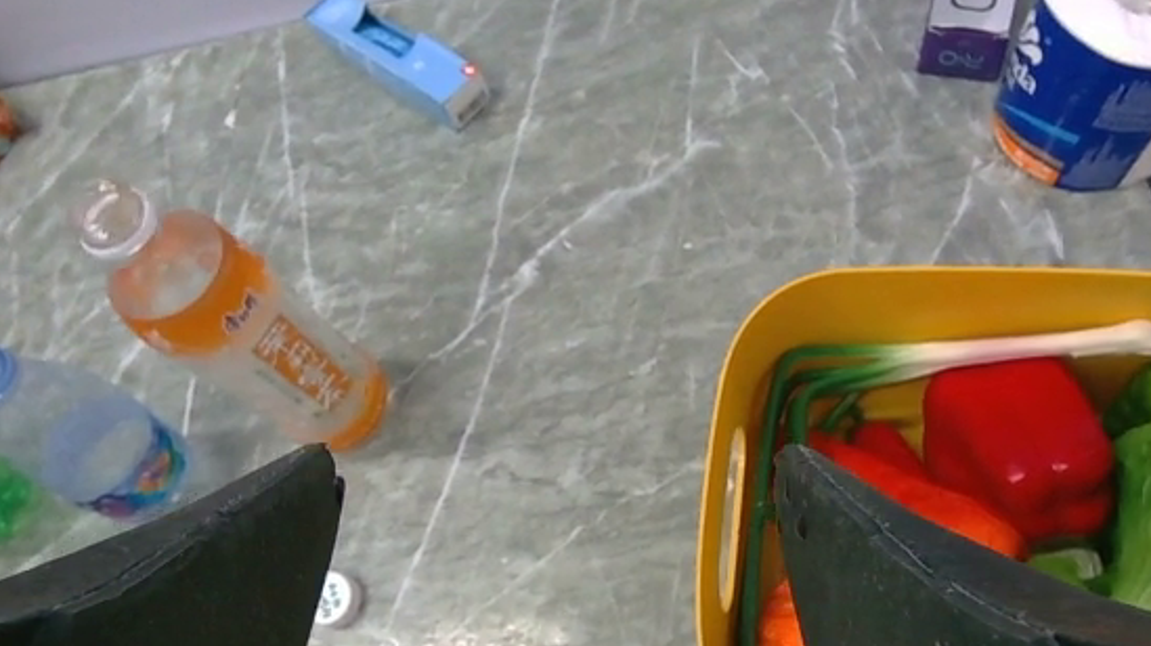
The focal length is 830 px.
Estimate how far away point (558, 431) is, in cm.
47.8
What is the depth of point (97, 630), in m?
0.08
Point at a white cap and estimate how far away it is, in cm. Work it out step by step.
Position in the image: (116, 221)
Edge pixels: (93, 254), (137, 191)
Size in pixels = √((137 - 93)² + (254 - 191)²) = 77 px
Physical size ≈ 3.0 cm
Distance = focal length × physical size / size in pixels = 830 × 3.0 / 77 = 32.3 cm
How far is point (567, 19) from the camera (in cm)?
61.2
